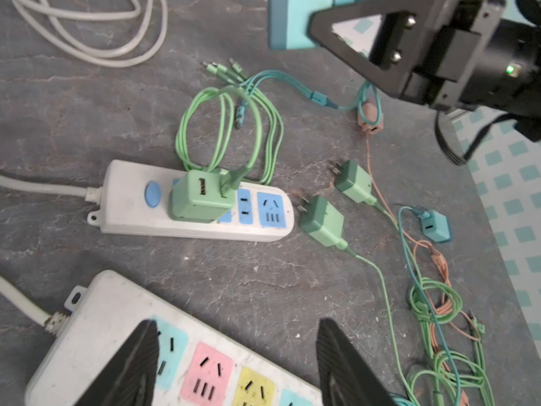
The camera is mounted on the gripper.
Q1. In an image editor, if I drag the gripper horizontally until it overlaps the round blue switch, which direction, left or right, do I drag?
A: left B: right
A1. A

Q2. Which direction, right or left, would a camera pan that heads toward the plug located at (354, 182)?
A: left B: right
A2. B

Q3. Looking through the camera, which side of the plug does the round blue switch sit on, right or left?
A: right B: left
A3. B

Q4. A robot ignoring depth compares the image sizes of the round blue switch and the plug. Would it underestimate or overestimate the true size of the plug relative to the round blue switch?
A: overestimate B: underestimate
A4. B

